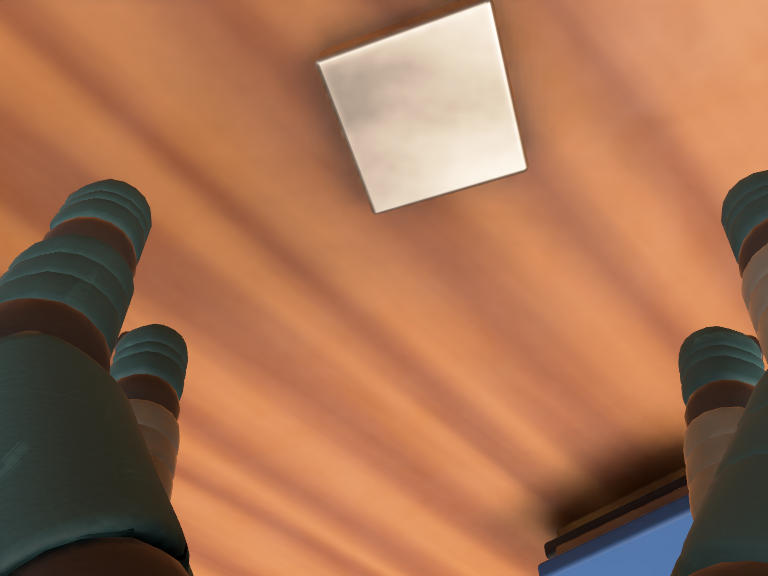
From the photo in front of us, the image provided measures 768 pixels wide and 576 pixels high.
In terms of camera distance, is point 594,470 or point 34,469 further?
point 594,470

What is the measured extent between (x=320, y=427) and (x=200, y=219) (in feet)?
0.352

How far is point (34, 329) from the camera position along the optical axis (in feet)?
0.238

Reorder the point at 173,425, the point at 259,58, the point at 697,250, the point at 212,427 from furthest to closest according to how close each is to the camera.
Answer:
the point at 212,427 → the point at 697,250 → the point at 259,58 → the point at 173,425

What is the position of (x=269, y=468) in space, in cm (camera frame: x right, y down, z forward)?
(-5.4, 8.5, 27.1)

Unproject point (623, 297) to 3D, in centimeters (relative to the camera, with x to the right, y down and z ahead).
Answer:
(8.6, 0.3, 20.7)

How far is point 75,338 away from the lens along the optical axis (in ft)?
0.248

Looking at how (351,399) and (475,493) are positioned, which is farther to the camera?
(475,493)

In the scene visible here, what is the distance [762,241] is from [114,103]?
17.5 cm

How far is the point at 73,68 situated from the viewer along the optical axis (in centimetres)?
17.2

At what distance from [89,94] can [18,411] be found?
0.488 feet

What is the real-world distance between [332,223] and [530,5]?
0.292ft

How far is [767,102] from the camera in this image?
0.167 m

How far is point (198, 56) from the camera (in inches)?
6.63

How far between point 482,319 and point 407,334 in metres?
0.029

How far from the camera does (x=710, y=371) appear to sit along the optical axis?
11.8 centimetres

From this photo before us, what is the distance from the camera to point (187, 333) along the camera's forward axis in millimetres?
228

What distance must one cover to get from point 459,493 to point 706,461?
18.6cm

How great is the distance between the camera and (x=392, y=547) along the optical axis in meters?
0.301

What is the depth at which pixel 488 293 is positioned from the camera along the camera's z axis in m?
0.209

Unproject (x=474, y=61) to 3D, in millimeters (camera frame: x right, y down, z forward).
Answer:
(24, -61, 154)

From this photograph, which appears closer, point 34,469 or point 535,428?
point 34,469

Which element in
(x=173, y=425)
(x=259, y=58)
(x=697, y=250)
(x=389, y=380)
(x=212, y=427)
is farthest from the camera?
(x=212, y=427)
